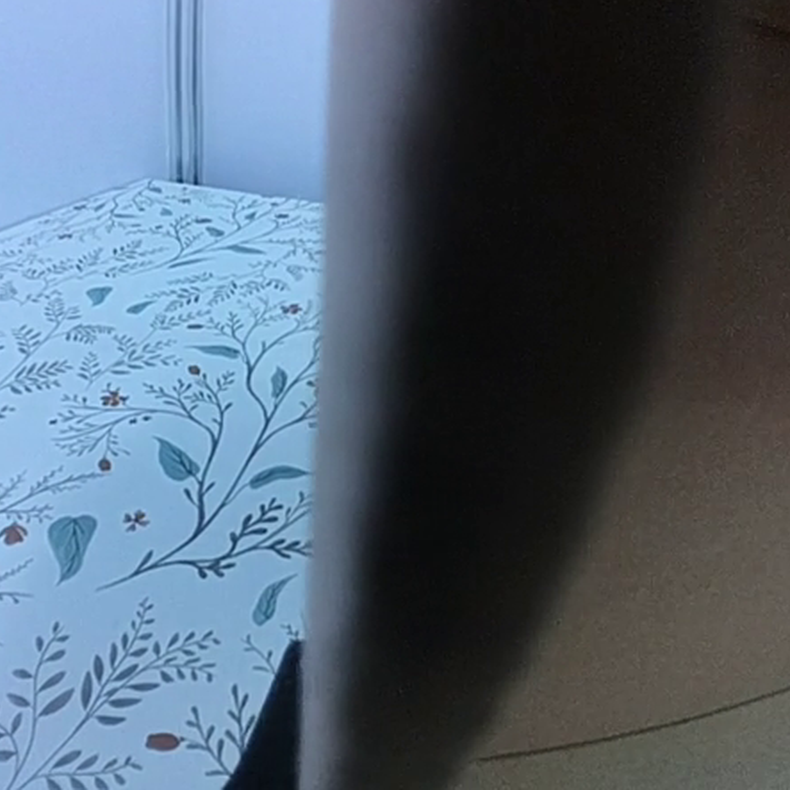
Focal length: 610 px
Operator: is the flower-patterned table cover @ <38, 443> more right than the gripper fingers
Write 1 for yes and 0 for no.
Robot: 0
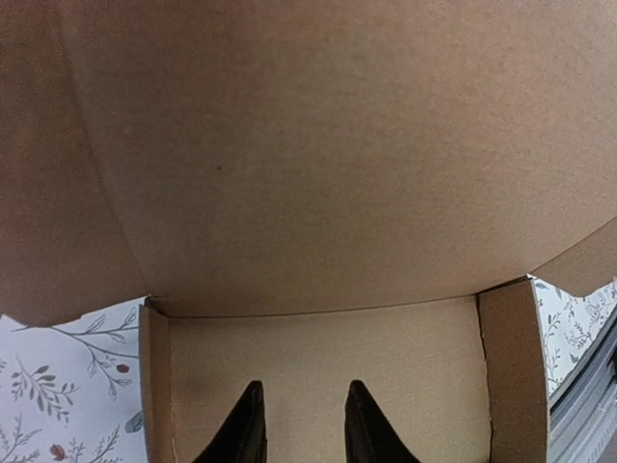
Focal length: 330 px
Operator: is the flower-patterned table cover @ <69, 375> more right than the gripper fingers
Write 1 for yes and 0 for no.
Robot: 0
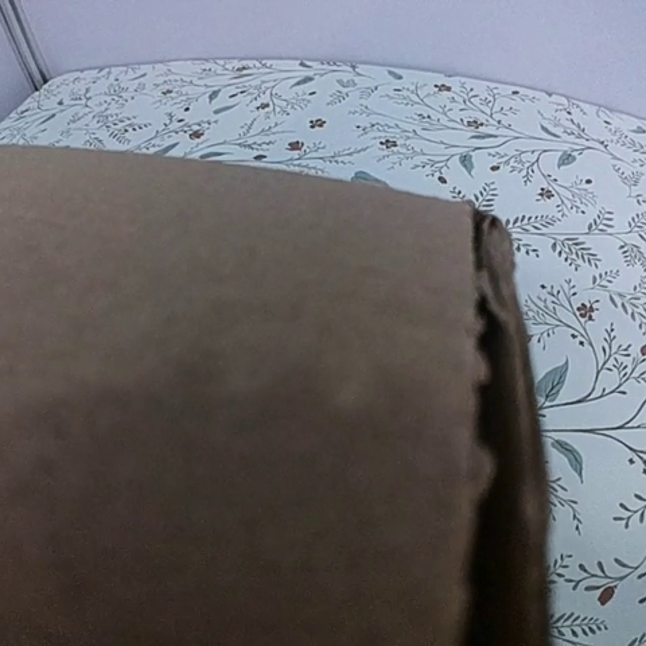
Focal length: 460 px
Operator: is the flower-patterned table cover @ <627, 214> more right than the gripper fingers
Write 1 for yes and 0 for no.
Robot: 1
